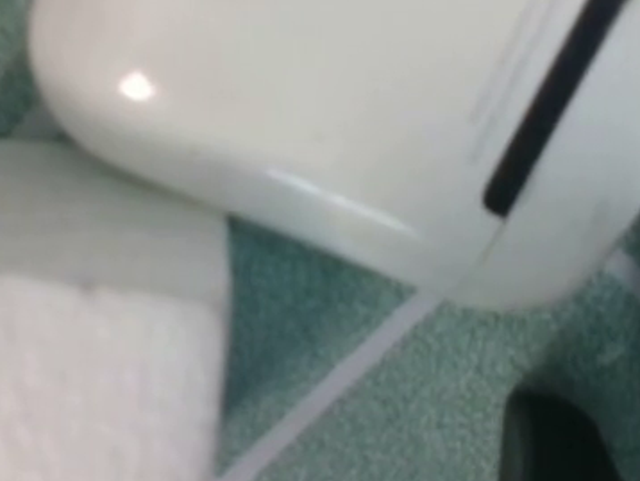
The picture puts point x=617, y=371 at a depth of 4.5in.
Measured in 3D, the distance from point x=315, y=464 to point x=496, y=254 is 1.6in.
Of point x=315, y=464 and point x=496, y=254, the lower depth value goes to point x=496, y=254.
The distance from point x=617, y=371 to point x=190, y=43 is 2.4in.
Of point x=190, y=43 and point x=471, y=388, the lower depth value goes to point x=190, y=43.
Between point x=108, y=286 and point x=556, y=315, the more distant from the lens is point x=556, y=315.
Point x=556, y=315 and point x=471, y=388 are 0.5in apart.
